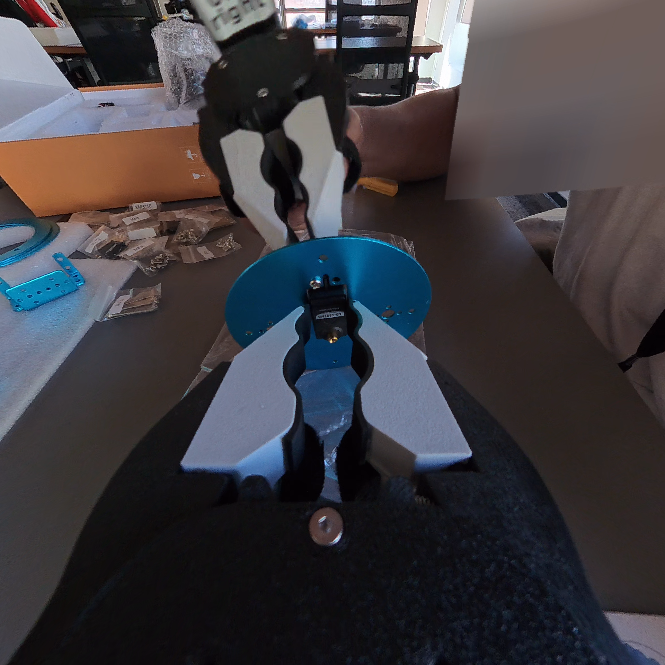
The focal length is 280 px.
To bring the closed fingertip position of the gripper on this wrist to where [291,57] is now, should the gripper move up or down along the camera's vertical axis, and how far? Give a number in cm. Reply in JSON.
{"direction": "up", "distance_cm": 14.6}

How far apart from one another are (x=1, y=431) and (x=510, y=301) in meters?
0.409

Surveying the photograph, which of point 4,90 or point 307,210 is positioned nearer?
point 307,210

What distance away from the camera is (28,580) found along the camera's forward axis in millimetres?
139

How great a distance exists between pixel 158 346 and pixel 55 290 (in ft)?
0.412

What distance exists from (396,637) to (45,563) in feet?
0.664

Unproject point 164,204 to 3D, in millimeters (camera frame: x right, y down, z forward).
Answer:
(-238, -181, 395)

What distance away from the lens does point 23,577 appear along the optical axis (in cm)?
13.9

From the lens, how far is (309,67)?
0.159 meters

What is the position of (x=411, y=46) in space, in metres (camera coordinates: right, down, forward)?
(0.472, -1.714, 1.673)

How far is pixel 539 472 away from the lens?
17.0cm

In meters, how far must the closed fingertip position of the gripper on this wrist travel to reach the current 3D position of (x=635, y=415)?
0.225

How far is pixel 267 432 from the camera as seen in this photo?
7.1cm

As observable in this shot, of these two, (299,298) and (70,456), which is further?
(70,456)

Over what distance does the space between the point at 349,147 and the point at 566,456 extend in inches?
9.24

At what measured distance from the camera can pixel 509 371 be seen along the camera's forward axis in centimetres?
21.6

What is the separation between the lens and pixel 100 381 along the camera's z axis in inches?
8.34

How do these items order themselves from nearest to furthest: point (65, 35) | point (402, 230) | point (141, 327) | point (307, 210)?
1. point (307, 210)
2. point (141, 327)
3. point (402, 230)
4. point (65, 35)

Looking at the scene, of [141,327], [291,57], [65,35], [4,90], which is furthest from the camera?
[65,35]

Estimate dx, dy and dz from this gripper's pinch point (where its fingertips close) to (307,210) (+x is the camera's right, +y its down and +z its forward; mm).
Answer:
(-13, -48, -11)

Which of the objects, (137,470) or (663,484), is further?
(663,484)

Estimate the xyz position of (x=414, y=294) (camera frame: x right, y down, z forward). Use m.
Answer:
(0.044, -0.021, 0.150)

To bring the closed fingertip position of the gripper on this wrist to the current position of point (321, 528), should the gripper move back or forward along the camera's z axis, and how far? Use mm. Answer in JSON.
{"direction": "back", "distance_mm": 101}

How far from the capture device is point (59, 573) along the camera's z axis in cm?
14.1

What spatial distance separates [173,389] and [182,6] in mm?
4643

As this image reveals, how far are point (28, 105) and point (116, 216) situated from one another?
1.022 ft

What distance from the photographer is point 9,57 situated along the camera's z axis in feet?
1.541
